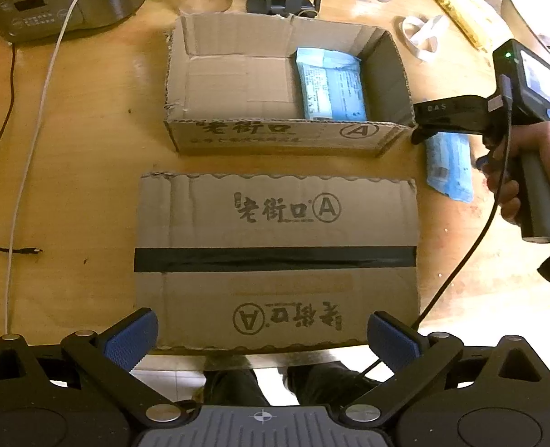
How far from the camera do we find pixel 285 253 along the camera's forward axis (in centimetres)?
23.7

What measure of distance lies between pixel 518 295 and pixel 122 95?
0.547m

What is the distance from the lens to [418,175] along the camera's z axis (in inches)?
14.16

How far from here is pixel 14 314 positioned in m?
0.265

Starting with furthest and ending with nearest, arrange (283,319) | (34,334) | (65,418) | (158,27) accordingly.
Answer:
(158,27) → (34,334) → (283,319) → (65,418)

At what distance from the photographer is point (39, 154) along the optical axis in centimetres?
29.8

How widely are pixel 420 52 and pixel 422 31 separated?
0.040m

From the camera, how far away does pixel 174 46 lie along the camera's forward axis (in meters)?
0.274

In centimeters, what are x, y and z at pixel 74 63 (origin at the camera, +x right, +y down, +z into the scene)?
(-23.9, -19.6, 32.2)

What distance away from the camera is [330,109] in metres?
0.331

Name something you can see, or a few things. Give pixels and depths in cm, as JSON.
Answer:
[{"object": "flattened cardboard sheet", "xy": [278, 260], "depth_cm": 23.5}, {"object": "open cardboard box", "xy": [287, 78], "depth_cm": 34.9}]

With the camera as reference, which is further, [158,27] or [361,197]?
[158,27]

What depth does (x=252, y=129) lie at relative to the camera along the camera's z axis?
275 mm

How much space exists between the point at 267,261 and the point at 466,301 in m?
0.264

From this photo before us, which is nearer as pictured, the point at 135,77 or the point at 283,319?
the point at 283,319

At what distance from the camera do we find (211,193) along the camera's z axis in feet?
0.775

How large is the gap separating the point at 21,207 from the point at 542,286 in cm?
67.1

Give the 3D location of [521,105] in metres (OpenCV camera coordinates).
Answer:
(0.213, -0.103, 0.221)
